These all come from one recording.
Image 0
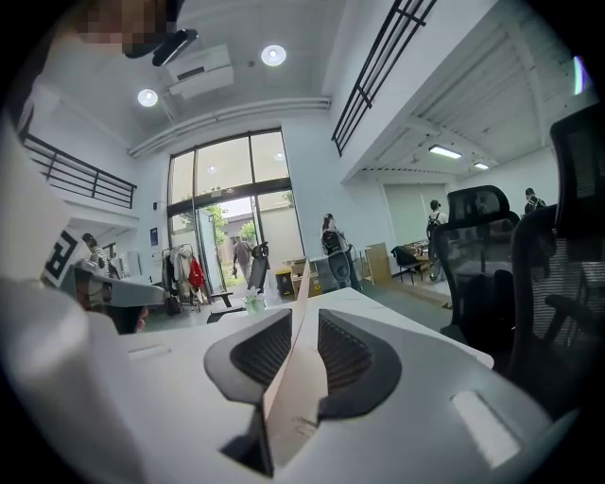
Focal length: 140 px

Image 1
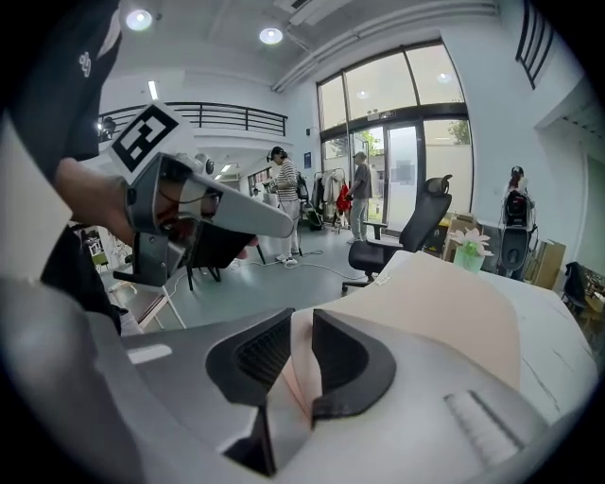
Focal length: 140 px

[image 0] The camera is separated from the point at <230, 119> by 2.75 meters.
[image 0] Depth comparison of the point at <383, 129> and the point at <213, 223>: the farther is the point at <213, 223>.
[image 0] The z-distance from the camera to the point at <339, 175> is 3.06 meters.
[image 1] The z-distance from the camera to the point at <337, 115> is 2.85 meters.
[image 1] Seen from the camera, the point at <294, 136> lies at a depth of 3.74 meters.
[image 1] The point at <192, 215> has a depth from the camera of 0.10 meters.
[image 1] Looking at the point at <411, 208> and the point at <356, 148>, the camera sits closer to the point at <411, 208>.
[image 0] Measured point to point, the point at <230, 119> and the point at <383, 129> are 3.59 meters apart.
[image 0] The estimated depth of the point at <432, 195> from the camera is 3.30 meters.
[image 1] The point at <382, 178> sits 2.68 meters from the camera.
